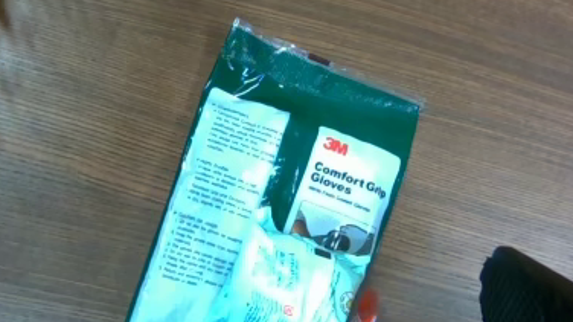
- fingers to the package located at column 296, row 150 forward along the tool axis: 18.6 cm
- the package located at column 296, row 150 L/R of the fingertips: Right
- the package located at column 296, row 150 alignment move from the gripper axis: 4.3 cm to the right / 8.5 cm down
